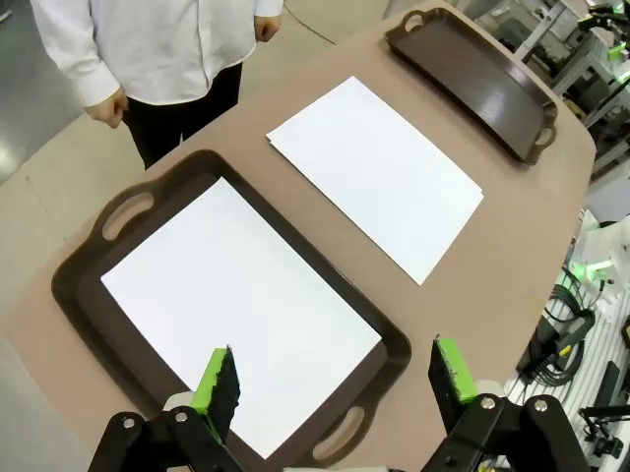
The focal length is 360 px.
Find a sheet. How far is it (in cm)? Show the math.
Position in the image: (376, 172)
Endpoints: (311, 104), (453, 240)
Span in pixels = √((453 - 311)² + (240 - 104)²) = 197 px
Physical span ≈ 31.0 cm
Distance = focal length × physical span / span in pixels = 360 × 31.0 / 197 = 56.6 cm
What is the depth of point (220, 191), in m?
0.461
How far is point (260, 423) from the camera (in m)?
0.377
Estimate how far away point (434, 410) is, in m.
0.427
